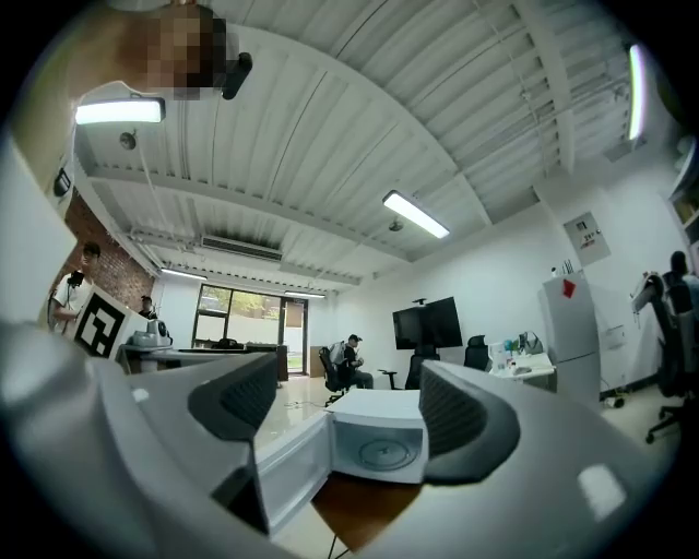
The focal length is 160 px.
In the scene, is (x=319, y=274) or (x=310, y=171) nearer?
(x=310, y=171)

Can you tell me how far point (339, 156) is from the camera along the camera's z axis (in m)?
1.680

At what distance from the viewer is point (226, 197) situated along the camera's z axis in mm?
1836

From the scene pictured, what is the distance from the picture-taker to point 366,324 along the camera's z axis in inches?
162.10

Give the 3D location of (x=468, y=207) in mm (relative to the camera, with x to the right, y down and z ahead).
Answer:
(1961, -1043, 2231)

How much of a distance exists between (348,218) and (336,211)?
0.252 metres

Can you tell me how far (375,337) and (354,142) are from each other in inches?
149.71

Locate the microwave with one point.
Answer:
[384, 440]

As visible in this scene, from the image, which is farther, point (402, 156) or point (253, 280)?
point (253, 280)

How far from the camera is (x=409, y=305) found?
10.990ft

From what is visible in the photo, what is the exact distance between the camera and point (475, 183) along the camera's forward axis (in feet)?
6.028

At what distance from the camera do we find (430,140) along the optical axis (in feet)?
4.496

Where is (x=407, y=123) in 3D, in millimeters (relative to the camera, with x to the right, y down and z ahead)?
(598, -1466, 1246)

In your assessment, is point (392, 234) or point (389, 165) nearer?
point (389, 165)

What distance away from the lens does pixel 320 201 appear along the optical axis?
2.271 meters

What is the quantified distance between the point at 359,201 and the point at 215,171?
204.6 cm

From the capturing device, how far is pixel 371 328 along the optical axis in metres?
3.940

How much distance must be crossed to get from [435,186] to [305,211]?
6.243ft
